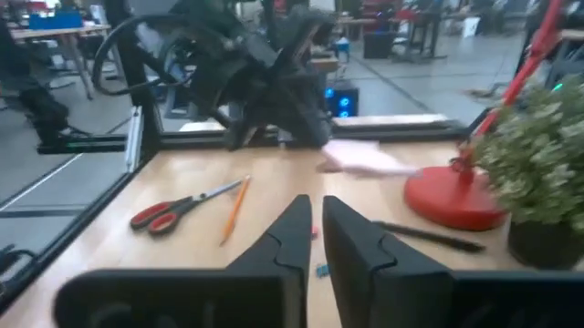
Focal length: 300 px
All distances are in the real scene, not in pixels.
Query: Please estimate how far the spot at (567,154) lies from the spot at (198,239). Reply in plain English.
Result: Measured point to point, the spot at (567,154) and the spot at (198,239) are 16.4 in apart.
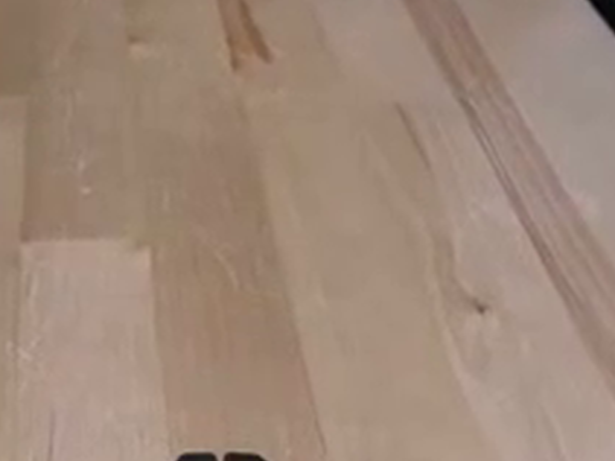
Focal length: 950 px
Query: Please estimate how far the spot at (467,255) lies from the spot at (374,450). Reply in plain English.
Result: Measured point to point, the spot at (467,255) and the spot at (374,450) are 4.0 in apart.
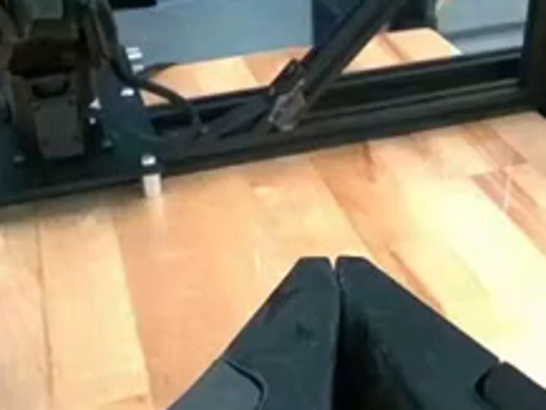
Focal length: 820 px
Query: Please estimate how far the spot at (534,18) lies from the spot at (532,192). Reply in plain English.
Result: Measured point to point, the spot at (534,18) and the spot at (532,192) are 5.6 in apart.
